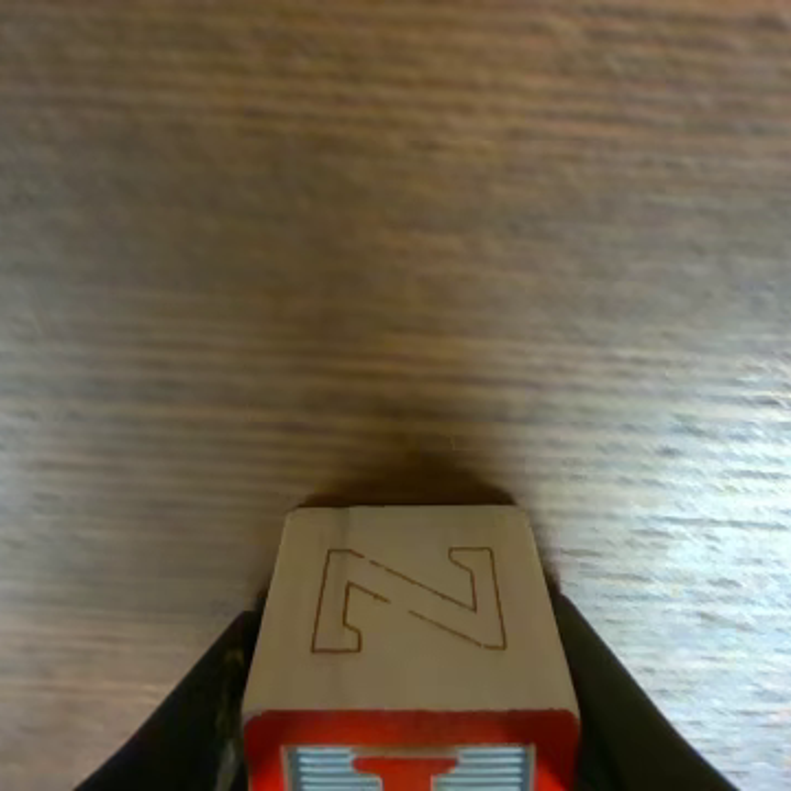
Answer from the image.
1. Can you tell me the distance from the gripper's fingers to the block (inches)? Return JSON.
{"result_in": 1.3}
